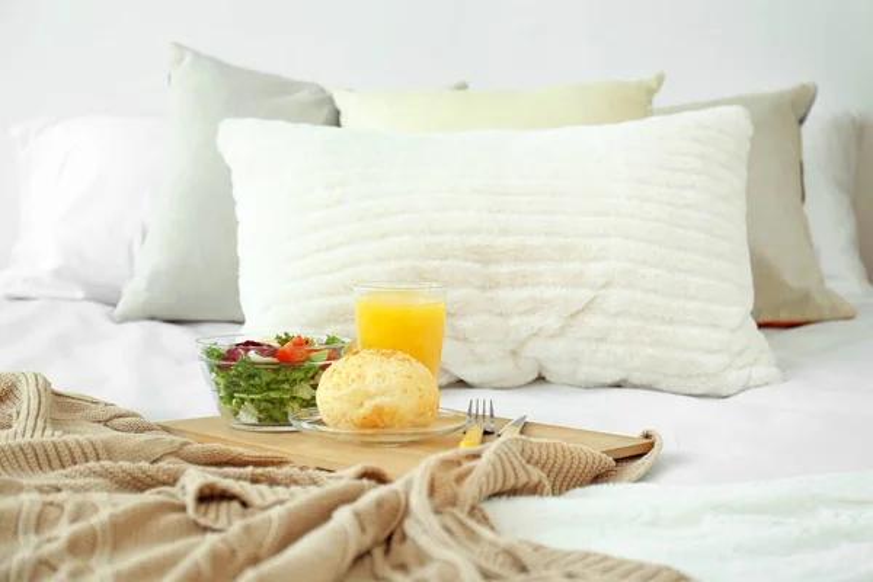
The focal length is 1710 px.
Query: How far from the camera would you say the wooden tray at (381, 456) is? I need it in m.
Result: 1.38 m
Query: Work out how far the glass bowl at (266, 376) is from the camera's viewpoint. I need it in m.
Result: 1.50 m
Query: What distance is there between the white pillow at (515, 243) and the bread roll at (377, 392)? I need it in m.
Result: 0.35 m
